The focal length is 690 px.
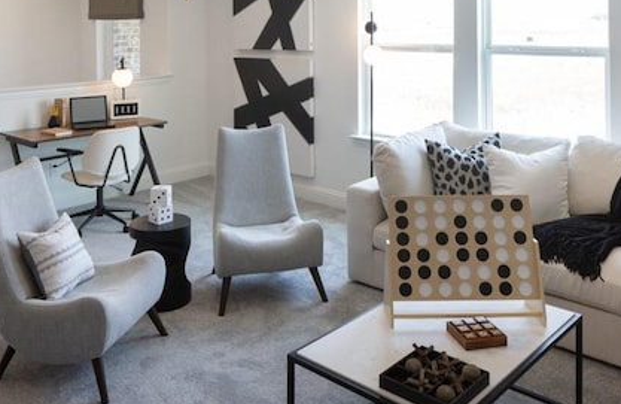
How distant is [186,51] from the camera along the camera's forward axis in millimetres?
6542

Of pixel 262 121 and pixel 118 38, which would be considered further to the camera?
pixel 118 38

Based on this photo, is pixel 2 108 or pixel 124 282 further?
pixel 2 108

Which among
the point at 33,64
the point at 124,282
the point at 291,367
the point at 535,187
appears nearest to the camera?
the point at 291,367

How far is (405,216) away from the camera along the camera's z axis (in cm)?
256

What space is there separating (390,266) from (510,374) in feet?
1.87

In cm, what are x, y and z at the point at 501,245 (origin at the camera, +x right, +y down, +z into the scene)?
(70, 16, 258)

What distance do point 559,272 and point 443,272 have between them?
964 mm

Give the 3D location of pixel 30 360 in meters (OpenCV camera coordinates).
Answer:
(-1.16, 0.65, 2.83)

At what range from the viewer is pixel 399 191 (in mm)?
3801

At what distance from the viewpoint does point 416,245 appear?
2.54 metres

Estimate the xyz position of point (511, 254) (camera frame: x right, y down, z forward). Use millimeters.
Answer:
(739, 190, 2573)

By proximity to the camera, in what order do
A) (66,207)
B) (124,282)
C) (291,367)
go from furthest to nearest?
(66,207), (124,282), (291,367)

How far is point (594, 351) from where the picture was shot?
3174 mm

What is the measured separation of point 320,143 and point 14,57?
3630 millimetres

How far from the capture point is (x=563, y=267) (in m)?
3.23

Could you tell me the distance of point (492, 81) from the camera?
15.9 ft

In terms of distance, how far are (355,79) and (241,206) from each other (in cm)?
197

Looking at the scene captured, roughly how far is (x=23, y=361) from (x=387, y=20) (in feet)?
12.0

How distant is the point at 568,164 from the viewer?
3923 millimetres

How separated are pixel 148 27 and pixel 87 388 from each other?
455 centimetres

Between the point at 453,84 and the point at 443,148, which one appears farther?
the point at 453,84

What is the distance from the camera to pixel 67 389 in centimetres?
288
